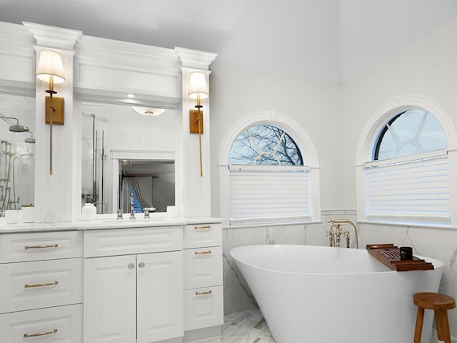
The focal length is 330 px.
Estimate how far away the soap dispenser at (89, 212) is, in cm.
263.1
